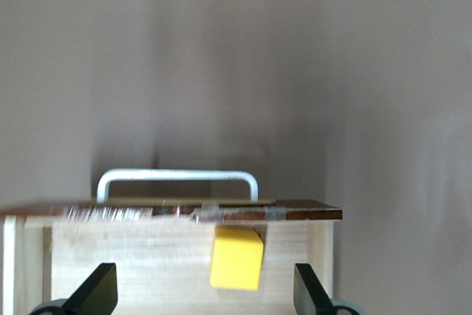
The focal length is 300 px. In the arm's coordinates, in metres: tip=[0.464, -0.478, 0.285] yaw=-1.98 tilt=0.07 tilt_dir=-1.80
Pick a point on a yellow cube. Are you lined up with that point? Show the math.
Yellow cube: at (237, 258)
Where the gripper would land: (205, 213)
Error right in the picture ≈ 0.031 m
Error up in the picture ≈ -0.054 m
Picture right, in the arm's axes = (cos(yaw), sin(yaw)) = (cos(-1.98), sin(-1.98)) = (-0.398, -0.917)
Picture up, in the arm's axes = (-sin(yaw), cos(yaw)) = (0.917, -0.398)
Move = error right * picture right + error up * picture up = 0.031 * (-0.398, -0.917) + (-0.054) * (0.917, -0.398) = (-0.062, -0.007) m
Target = tip + move = (0.464, -0.478) + (-0.062, -0.007) = (0.402, -0.485) m
Distance to move = sqrt((-0.062)^2 + (-0.007)^2) = 0.062 m
Lined up (within 0.02 m)? 0.062 >= 0.02, so no
